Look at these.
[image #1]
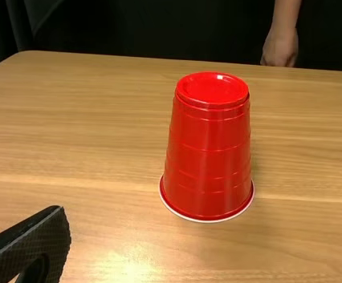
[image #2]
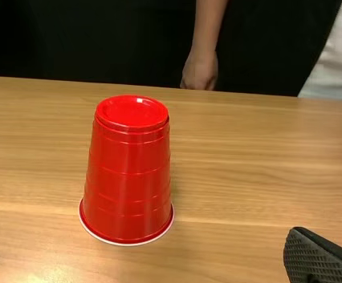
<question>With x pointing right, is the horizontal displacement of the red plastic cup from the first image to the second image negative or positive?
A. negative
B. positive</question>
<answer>A. negative</answer>
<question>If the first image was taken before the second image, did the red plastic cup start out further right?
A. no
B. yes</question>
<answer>B. yes</answer>
